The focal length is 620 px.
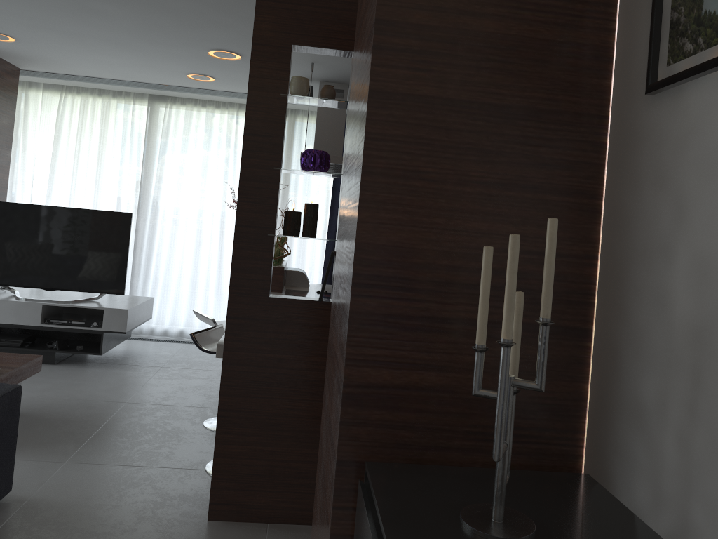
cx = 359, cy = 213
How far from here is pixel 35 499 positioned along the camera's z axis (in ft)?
8.96

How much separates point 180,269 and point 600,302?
599 centimetres

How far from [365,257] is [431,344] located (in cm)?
19

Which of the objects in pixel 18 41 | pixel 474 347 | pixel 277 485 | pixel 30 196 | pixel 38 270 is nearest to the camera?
pixel 474 347

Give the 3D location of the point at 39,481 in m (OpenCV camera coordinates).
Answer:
(-1.50, 1.25, 2.91)

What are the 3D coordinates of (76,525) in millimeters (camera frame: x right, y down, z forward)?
(-1156, 1274, 2538)

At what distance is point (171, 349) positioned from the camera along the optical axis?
19.8 feet

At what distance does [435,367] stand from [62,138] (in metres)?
6.49

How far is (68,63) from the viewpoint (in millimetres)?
5464

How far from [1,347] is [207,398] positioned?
185 cm

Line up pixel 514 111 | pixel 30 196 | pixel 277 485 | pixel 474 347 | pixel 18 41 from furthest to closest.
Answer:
pixel 30 196 > pixel 18 41 > pixel 277 485 > pixel 514 111 > pixel 474 347

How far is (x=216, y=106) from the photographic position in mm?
6703

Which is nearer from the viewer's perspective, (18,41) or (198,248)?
(18,41)

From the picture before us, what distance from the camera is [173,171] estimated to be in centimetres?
664

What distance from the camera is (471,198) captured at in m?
1.08

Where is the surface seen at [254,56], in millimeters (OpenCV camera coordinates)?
(-462, -695, 2730)

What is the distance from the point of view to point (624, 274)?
39.8 inches

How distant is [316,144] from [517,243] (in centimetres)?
456

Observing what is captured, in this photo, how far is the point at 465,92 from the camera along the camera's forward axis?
1081 mm

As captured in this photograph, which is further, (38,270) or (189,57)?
(38,270)

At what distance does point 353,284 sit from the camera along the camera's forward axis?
1.06 meters

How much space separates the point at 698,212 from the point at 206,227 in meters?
6.20

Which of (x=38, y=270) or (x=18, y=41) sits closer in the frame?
(x=18, y=41)
